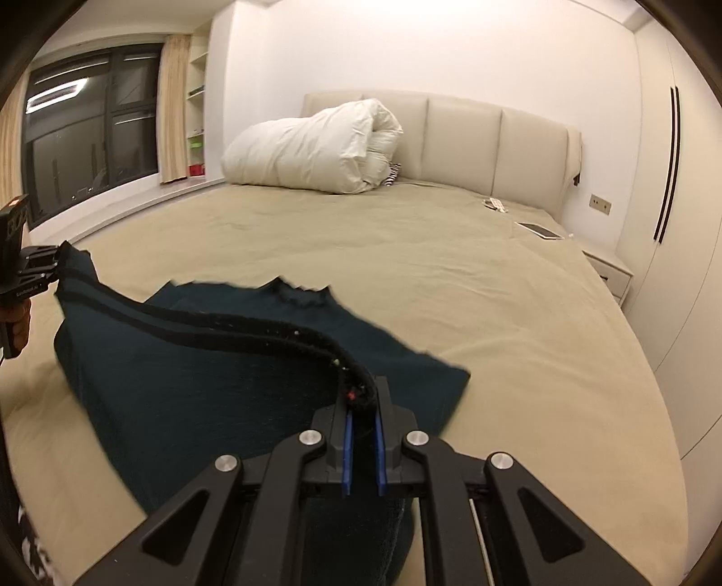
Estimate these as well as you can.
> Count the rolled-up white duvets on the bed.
One
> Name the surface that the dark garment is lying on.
A bed with a beige sheet
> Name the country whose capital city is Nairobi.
Nairobi is the capital of Kenya.
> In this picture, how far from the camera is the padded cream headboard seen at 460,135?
about 4.7 feet
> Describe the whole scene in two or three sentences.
A gripper holds the edge of a dark teal garment spread out on a large beige bed, while another gripper at the left holds a different part of it. A rolled-up white duvet lies near a padded cream headboard. There is a dark window on the left and pale cabinet doors with dark handles on the right.
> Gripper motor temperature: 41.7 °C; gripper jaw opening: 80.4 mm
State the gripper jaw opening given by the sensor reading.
80.4 mm
